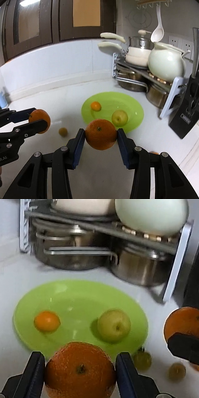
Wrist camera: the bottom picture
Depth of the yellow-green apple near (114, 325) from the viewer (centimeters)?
Roughly 31.4 centimeters from the viewpoint.

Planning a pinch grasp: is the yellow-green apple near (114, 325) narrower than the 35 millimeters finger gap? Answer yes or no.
no

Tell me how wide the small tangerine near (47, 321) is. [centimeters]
Close to 3.6 centimeters.

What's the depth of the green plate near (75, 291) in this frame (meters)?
The depth is 0.439 meters.

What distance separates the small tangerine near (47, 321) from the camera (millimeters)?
Roughly 327 millimeters.

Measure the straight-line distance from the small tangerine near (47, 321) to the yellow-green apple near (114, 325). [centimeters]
About 9.9 centimeters.

